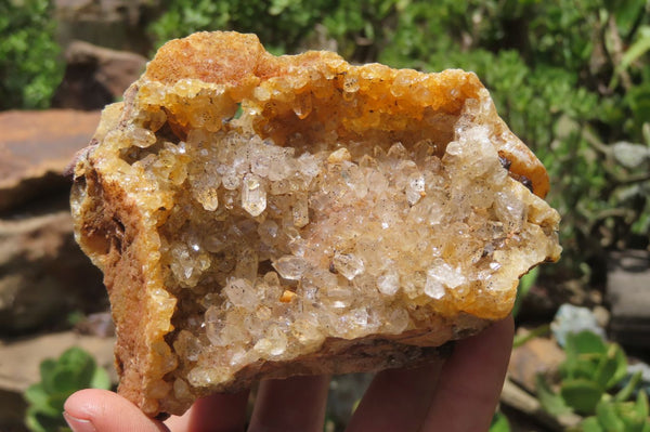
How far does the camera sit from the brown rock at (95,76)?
60.2 cm

